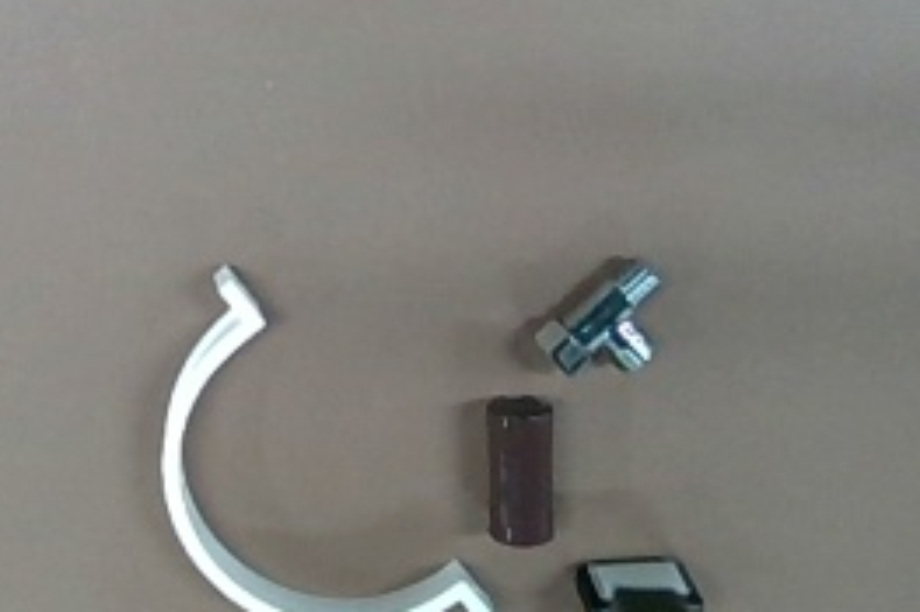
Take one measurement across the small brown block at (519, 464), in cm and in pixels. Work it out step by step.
Real size ≈ 6.5 cm
Edge pixels: (519, 396), (519, 543)
Apparent size = 543 − 396 = 147 px
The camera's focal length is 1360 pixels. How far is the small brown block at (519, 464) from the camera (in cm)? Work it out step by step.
Distance = focal length × real size / apparent size = 1360 × 6.5 / 147 = 60.1 cm
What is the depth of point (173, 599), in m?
0.62
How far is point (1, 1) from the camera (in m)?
0.58
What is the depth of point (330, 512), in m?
0.62
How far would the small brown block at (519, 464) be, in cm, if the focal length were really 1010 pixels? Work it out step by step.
Distance = focal length × real size / apparent size = 1010 × 6.5 / 147 = 44.7 cm
